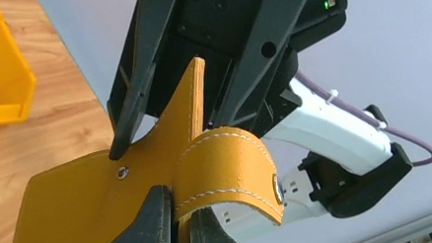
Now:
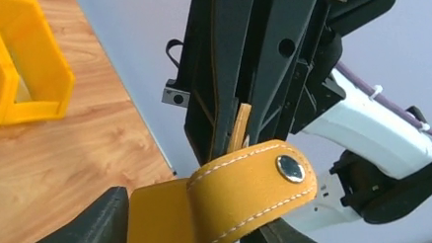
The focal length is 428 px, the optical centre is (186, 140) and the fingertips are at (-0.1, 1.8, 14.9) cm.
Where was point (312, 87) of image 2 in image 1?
[271, 98]
